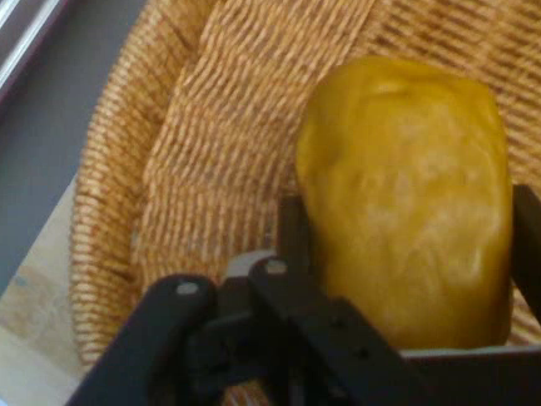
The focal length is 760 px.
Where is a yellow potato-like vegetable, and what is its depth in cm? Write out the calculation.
Location: (402, 149)
Endpoints: (304, 202), (510, 202)
Apparent span = 510 - 304 = 206 px
Physical span ≈ 4.3 cm
Depth = focal length · physical span / apparent span = 760 · 4.3 / 206 = 15.9 cm
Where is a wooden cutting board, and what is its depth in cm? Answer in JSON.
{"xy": [24, 356], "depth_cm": 28.3}
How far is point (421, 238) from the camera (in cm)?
15.4
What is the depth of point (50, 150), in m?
0.460
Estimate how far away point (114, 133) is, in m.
0.231
